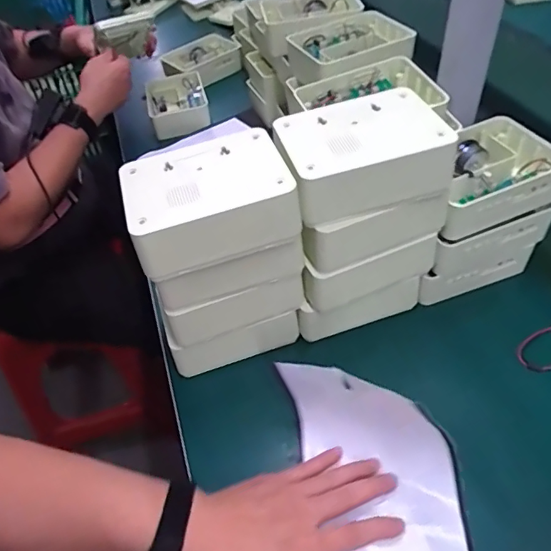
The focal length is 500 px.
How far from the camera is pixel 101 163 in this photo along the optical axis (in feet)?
4.359

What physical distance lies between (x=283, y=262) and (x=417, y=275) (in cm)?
16.5

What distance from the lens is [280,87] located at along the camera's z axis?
0.790m

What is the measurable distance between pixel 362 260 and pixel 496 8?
30.5 cm

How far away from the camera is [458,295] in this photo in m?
0.590

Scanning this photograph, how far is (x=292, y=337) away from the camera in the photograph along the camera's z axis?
0.557 m

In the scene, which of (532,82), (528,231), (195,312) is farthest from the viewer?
(532,82)

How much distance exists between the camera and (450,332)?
56.5cm

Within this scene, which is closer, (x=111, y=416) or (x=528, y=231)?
(x=528, y=231)

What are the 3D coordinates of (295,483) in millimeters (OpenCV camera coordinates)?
(17, 177, 437)

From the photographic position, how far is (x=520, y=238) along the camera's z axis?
21.65 inches

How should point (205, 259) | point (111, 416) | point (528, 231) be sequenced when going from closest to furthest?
1. point (205, 259)
2. point (528, 231)
3. point (111, 416)

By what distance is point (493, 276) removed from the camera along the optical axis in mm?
587

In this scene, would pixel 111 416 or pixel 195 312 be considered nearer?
pixel 195 312

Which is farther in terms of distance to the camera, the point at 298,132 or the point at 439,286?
the point at 439,286

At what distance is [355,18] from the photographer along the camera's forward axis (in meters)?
0.675

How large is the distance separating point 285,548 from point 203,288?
0.707 ft

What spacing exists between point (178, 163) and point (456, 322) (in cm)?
35.2

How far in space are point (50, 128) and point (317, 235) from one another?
0.484 metres

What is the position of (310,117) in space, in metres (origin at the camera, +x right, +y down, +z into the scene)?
(0.032, -0.149, 0.464)

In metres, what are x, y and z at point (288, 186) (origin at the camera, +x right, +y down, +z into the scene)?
(0.010, -0.072, 0.400)

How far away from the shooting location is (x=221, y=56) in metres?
0.954
